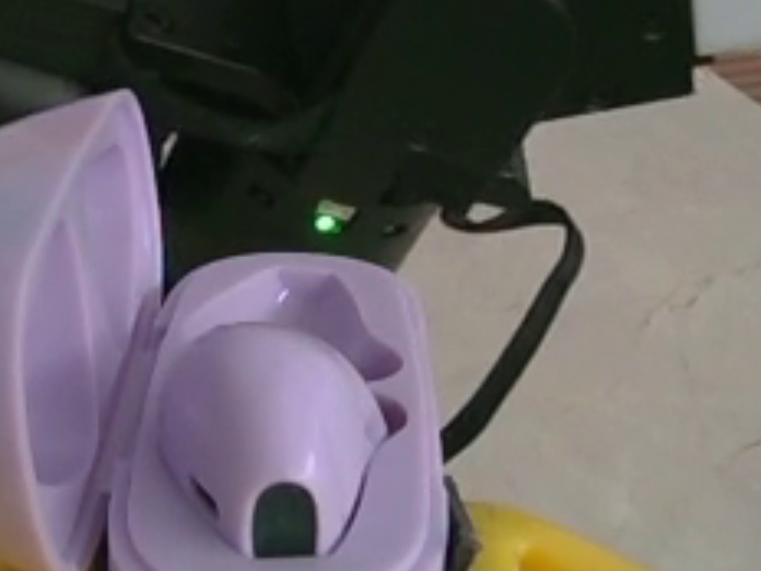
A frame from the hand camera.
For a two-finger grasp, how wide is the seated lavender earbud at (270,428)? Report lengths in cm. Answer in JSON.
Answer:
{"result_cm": 1.3}
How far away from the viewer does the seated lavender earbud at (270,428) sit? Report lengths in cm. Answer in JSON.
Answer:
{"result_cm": 7.3}
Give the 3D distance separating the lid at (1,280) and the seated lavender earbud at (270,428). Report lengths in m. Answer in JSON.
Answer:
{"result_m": 0.018}
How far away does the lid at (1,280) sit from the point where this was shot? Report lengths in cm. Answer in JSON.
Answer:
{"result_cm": 7.4}
